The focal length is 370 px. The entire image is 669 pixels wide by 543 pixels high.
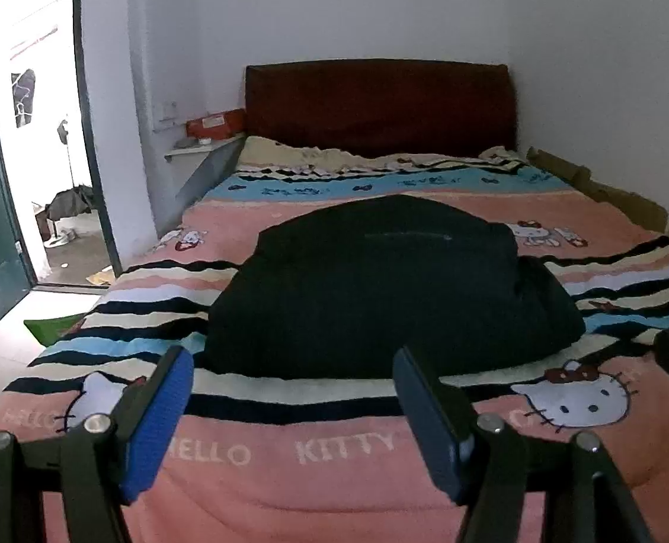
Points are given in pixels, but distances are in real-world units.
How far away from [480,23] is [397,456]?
7.042 feet

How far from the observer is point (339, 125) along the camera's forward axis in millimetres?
1730

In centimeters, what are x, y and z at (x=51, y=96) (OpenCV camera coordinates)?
(-219.3, -137.0, 197.3)

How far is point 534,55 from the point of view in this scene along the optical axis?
137.7 centimetres

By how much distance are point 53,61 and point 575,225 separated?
11.145 ft

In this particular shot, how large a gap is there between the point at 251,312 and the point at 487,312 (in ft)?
0.935

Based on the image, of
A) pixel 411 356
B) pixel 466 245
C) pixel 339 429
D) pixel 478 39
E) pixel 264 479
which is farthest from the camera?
pixel 478 39

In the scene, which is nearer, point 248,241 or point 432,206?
point 432,206

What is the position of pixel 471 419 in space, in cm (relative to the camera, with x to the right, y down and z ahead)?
(3.4, 3.6, 7.9)

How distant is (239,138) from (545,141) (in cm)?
155.7

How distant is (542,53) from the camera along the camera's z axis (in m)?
1.302

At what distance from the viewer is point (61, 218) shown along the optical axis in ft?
6.958

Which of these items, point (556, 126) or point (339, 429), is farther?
point (556, 126)

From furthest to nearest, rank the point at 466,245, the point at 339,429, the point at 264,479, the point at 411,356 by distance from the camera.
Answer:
the point at 466,245 > the point at 339,429 > the point at 264,479 > the point at 411,356

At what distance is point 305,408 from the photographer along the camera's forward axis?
0.385 m

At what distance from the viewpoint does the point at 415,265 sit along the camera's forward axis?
1.450 ft

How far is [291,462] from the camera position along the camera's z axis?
309 millimetres

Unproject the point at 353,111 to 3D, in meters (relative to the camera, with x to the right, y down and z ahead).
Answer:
(0.108, -0.801, 1.706)

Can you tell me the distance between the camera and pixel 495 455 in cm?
6.7

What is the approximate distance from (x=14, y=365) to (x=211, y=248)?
1154 mm

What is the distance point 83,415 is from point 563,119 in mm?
1837

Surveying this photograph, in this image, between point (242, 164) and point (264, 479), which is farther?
point (242, 164)

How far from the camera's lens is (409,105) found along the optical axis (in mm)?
1694
